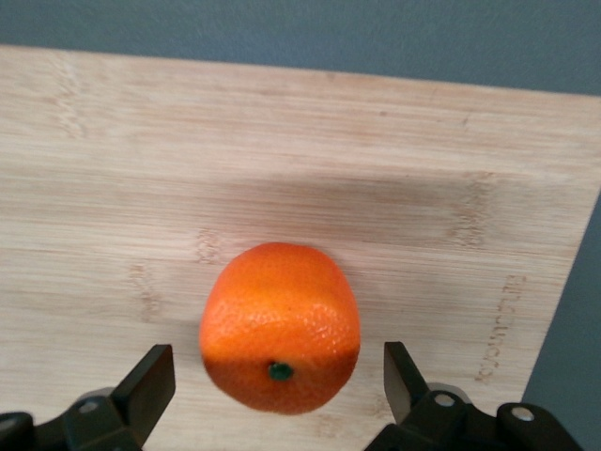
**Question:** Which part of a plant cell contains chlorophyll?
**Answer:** The chloroplast

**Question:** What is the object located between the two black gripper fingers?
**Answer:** An orange citrus fruit

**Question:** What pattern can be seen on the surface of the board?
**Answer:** The board has a fine, streaky grain running across it, with a few darker brownish marks.

**Question:** Tell me the distance from the viewpoint to the orange near x=280, y=327. (Unit: centimetres)
**Answer:** around 13.0 cm

**Question:** How far does the surface at x=397, y=157 sit from the orange near x=280, y=327 in centimetres?
**Answer:** around 8.9 cm

**Question:** What's the distance from my viewpoint to the surface at x=152, y=388 in centimetres?
**Answer:** around 13.0 cm

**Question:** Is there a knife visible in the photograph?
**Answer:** No

